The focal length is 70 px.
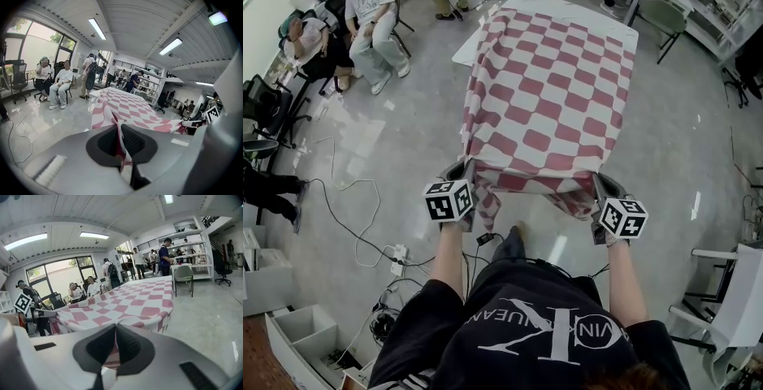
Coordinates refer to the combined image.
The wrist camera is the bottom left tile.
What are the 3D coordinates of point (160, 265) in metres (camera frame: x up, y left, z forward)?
(0.834, -1.250, 1.911)

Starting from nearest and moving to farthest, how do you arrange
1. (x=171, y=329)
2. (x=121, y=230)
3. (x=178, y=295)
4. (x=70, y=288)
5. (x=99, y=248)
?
1. (x=171, y=329)
2. (x=178, y=295)
3. (x=70, y=288)
4. (x=121, y=230)
5. (x=99, y=248)

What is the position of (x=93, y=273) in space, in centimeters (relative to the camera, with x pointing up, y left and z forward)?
(121.6, 177.1, 392.5)

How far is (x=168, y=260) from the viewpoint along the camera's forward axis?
169.7 cm

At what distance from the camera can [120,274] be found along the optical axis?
459.2 centimetres

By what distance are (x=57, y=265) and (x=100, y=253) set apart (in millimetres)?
2654

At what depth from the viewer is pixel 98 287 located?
2.096 m

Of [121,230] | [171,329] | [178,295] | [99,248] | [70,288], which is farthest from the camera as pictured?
[99,248]

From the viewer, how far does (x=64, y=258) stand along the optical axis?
8.297 ft

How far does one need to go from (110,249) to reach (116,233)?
5.644 ft

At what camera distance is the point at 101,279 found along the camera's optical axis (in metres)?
3.073

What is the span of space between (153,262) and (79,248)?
4.458m

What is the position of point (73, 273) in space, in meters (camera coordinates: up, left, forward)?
(0.995, 2.528, 3.000)

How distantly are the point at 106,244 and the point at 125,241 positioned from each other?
1176 millimetres

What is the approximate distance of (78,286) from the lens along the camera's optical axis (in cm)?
236.1

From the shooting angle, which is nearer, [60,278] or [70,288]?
[70,288]

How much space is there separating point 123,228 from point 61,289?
4102 millimetres

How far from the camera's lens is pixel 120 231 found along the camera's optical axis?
2479mm

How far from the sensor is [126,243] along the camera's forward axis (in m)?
6.056

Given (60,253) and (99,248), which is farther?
(99,248)

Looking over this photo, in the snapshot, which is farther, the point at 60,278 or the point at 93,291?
the point at 60,278

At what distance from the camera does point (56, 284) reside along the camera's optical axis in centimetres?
239.3

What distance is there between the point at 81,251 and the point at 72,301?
2.687m
